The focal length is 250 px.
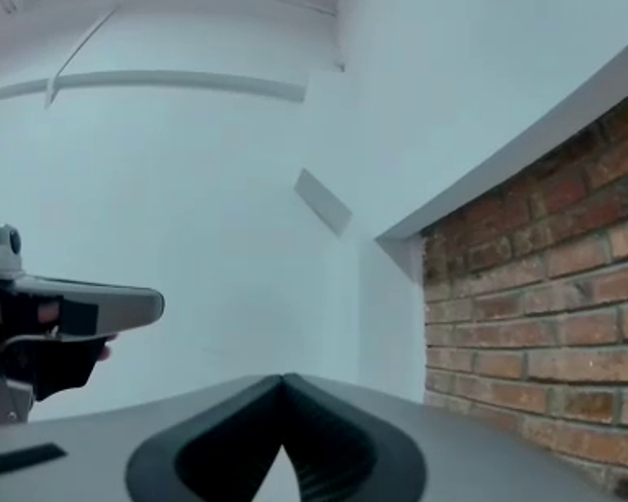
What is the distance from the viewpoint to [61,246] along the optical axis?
0.57 meters

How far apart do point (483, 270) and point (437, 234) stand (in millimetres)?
189

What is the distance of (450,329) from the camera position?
58.0cm

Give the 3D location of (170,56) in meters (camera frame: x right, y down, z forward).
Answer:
(-0.635, -0.914, 0.843)

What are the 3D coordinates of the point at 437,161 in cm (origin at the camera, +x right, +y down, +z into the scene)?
(26.0, -18.5, 47.9)

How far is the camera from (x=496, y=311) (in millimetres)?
463

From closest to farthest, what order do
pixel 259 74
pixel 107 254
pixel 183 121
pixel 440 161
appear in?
pixel 440 161 < pixel 107 254 < pixel 183 121 < pixel 259 74

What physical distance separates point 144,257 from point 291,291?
0.48m

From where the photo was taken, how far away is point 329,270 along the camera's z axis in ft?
2.71

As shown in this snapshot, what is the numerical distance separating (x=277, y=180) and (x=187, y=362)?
0.67 m

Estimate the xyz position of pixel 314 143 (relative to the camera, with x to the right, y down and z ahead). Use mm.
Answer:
(8, -358, 782)

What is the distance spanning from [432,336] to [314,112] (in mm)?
823

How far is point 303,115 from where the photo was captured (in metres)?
0.97

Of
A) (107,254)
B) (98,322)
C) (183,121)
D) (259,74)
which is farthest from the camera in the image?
(259,74)

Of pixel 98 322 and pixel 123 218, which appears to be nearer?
pixel 98 322

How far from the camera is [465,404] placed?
0.48 metres

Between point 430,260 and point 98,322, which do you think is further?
point 430,260

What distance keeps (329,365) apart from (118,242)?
779 mm

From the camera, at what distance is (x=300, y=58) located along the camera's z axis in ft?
3.40

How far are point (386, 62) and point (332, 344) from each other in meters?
0.91

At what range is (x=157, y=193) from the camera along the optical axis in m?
0.72

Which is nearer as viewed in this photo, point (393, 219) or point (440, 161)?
point (440, 161)

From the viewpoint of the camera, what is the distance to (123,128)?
746 mm
